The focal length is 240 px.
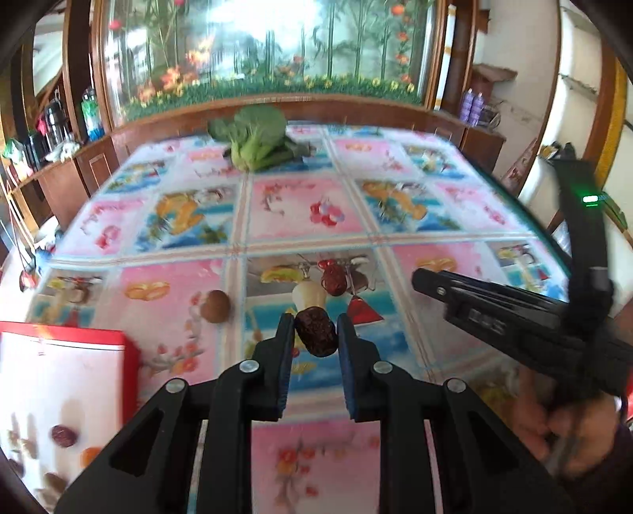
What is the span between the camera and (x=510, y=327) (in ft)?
0.242

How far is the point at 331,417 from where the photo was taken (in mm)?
132

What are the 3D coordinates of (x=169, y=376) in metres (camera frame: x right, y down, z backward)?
(-0.104, 0.084, -0.140)

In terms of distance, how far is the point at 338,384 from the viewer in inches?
5.84

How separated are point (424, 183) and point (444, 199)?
1.93 inches

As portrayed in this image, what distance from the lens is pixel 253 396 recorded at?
0.066 m

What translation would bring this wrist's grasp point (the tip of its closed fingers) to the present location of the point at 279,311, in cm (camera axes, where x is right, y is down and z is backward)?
(-2.6, 0.5, -5.5)

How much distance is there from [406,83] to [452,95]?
362 millimetres

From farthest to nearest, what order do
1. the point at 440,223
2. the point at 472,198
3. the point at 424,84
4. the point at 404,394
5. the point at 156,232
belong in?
the point at 424,84 > the point at 472,198 > the point at 440,223 > the point at 156,232 > the point at 404,394

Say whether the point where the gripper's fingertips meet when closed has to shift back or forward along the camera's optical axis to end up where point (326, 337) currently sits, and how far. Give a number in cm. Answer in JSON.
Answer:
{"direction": "back", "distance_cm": 1.9}

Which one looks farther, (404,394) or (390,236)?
(390,236)

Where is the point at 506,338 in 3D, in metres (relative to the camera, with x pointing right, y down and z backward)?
(0.081, 0.033, -0.075)

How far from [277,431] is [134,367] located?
0.113 metres

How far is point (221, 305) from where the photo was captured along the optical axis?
0.548 ft

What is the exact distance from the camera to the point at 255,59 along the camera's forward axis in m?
0.846

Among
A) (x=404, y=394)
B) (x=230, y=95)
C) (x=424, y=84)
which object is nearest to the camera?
(x=404, y=394)

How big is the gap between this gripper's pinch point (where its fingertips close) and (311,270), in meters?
0.089

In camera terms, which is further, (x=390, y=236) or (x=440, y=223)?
(x=440, y=223)

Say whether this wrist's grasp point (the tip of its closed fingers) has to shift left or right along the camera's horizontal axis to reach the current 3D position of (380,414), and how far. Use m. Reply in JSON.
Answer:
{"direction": "right", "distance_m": 0.021}

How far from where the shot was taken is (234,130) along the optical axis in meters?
0.297

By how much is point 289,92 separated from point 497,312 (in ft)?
4.053

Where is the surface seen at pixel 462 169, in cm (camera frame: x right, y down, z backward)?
(31.3, -19.2, -41.9)

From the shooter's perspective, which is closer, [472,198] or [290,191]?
[290,191]

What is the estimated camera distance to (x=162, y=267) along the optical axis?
20.7 cm

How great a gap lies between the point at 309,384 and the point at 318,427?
0.101 ft

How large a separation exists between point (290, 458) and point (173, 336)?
0.125 metres

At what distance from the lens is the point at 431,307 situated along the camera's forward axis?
0.634 ft
